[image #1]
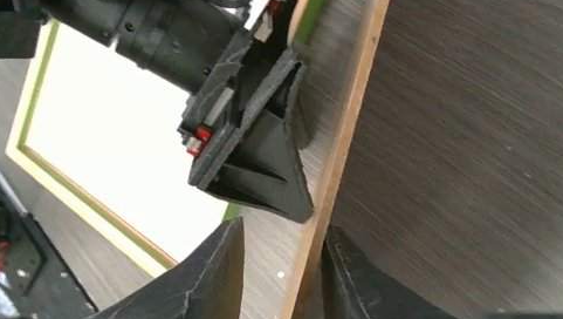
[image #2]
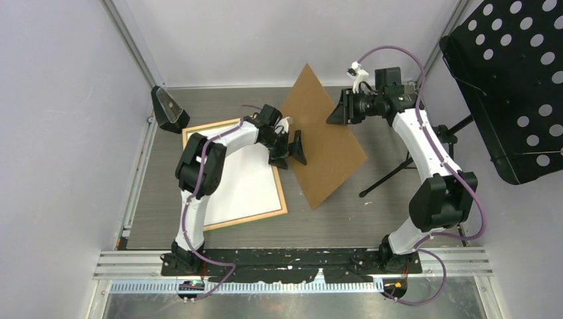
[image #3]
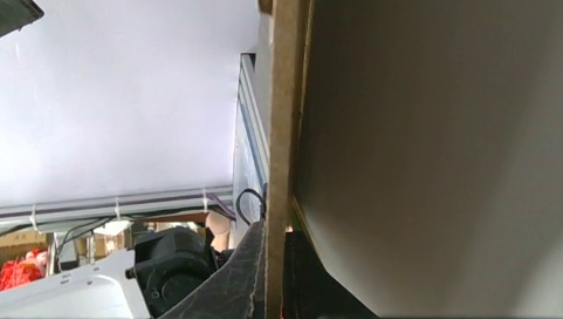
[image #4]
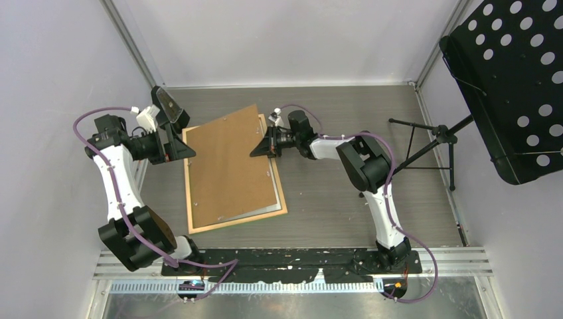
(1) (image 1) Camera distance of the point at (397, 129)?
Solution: The depth of the point at (397, 129) is 37.6 cm.
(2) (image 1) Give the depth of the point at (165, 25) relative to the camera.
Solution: The distance between the lens and the point at (165, 25) is 28.9 cm.
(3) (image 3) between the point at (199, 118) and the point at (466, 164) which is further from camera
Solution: As for the point at (199, 118) and the point at (466, 164), the farther away is the point at (199, 118).
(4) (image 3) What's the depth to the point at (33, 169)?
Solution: The depth of the point at (33, 169) is 78.3 cm.
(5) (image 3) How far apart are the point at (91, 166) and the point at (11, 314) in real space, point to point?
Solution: From the point at (91, 166) to the point at (11, 314) it is 37.9 cm.
